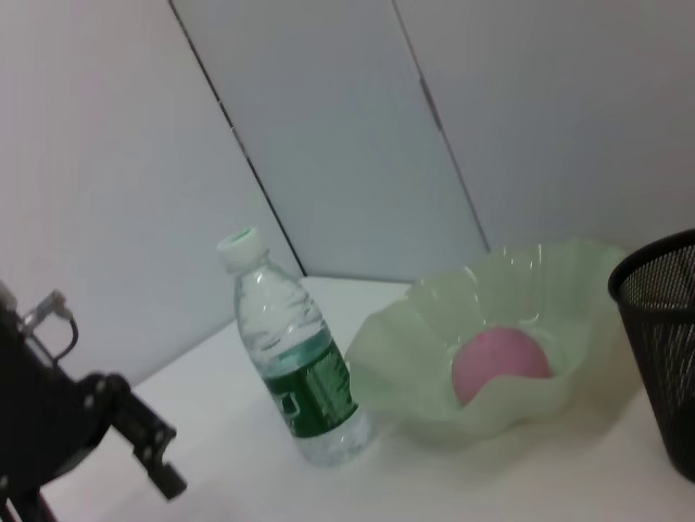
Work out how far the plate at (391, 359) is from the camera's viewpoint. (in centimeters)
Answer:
51.5
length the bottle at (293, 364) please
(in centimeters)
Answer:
17.9
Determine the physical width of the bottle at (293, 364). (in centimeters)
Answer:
5.8
